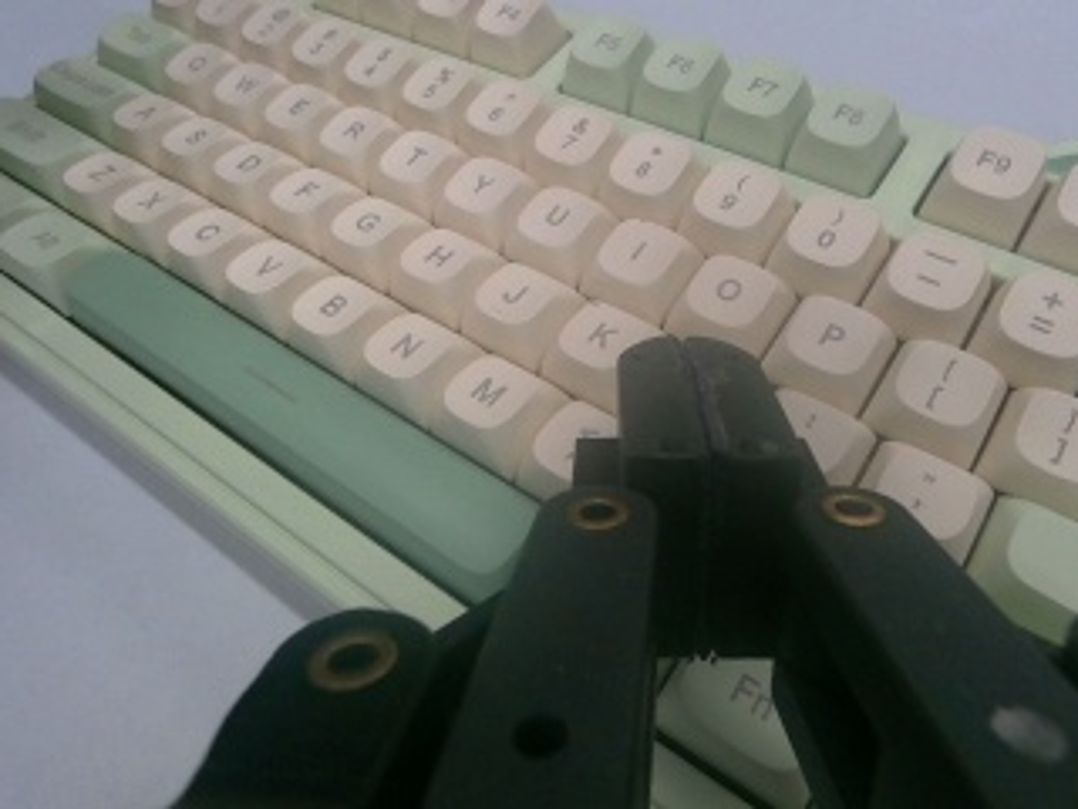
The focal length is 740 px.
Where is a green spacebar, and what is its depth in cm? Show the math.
Location: (439, 510)
Edge pixels: (268, 459), (324, 370)
Apparent size = sqrt((324 - 268)^2 + (459 - 370)^2) = 105 px
Physical size: about 1.7 cm
Depth = focal length * physical size / apparent size = 740 * 1.7 / 105 = 12.0 cm
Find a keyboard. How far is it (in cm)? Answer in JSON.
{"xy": [325, 227], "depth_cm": 14.6}
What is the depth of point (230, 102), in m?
0.17
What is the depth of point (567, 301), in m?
0.13
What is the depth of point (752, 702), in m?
0.09
